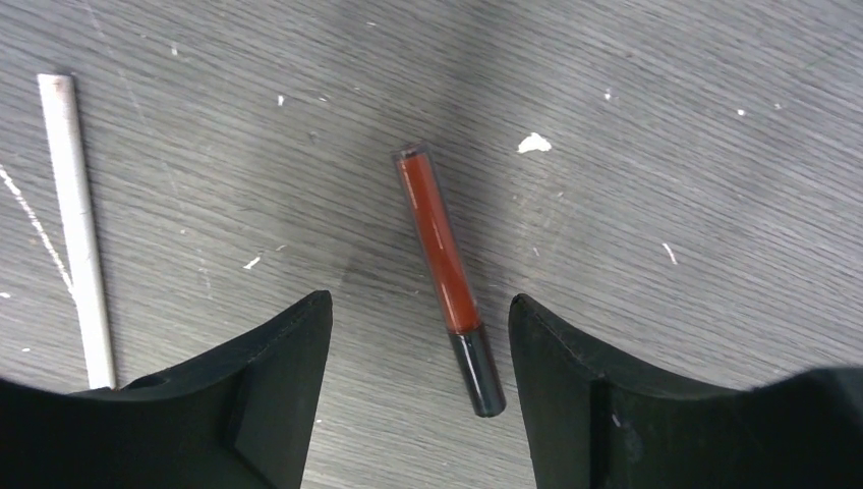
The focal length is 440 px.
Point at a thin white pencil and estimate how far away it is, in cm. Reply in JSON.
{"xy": [76, 224], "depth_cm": 14.8}
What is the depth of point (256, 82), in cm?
13.7
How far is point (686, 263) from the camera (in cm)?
15.9
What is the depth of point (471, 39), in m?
0.134
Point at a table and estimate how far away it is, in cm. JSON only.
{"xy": [662, 153], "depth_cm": 14.6}
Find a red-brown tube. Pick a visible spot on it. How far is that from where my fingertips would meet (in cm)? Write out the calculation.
Where the fingertips would meet: pixel (417, 303), depth ≈ 14.9 cm
Red-brown tube: pixel (440, 245), depth ≈ 14.7 cm
Forward = object depth − fingertip depth = 14.7 − 14.9 = -0.2 cm
Right of the fingertips ≈ 0.8 cm
Down from the fingertips ≈ -2.0 cm
Distance = √(forward² + right² + down²) = √((-0.2)² + 0.8² + (-2.0)²) = 2.2 cm
